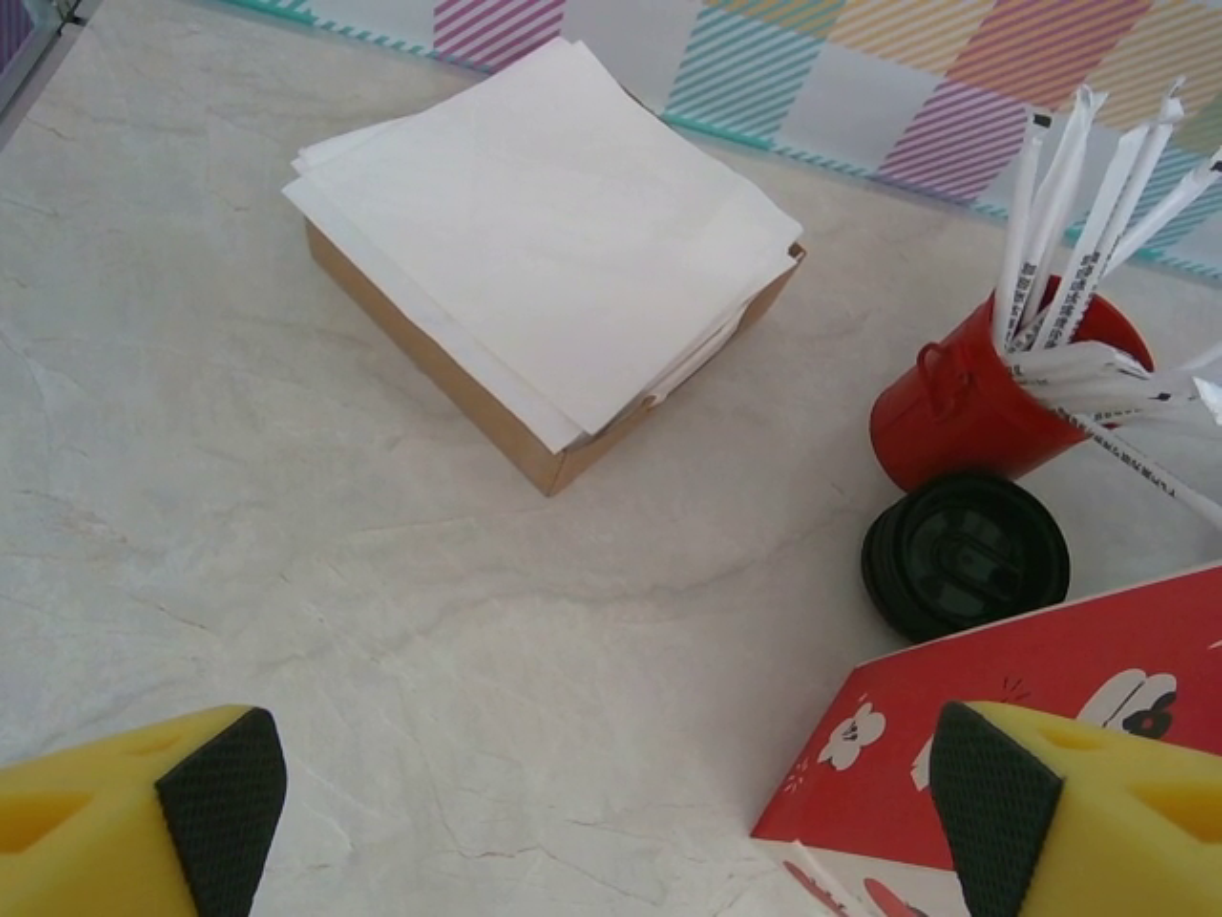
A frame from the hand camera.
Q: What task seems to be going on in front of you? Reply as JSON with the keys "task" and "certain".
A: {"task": "possibly picking up or arranging items on a counter", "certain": false}
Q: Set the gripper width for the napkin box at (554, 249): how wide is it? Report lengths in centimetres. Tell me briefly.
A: Around 21.0 cm across.
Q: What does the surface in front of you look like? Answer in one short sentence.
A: It is a pale, marble-patterned surface with faint veins.
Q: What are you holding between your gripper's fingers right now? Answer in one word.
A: Nothing
